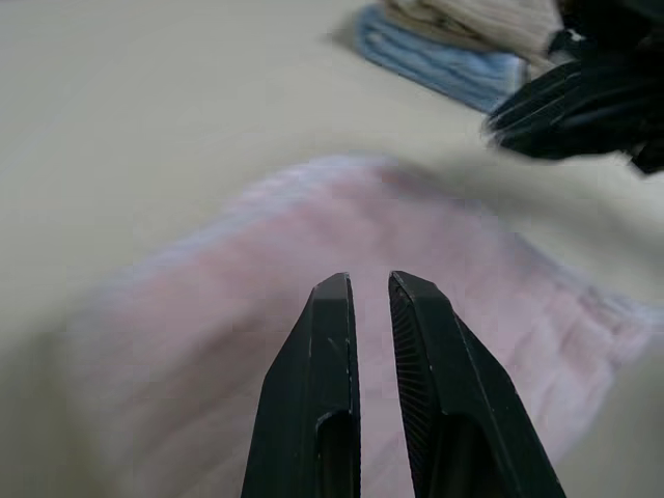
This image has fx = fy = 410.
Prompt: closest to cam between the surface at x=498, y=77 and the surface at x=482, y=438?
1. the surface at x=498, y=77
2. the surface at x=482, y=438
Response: 2. the surface at x=482, y=438

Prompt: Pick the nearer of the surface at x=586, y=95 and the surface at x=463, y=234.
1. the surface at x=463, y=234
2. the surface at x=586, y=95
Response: 2. the surface at x=586, y=95

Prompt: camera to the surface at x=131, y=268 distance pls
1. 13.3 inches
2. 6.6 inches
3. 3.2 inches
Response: 2. 6.6 inches

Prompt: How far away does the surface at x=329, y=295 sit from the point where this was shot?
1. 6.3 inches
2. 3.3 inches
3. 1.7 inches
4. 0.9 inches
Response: 2. 3.3 inches

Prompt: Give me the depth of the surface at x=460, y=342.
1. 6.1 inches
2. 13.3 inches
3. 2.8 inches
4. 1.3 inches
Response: 3. 2.8 inches

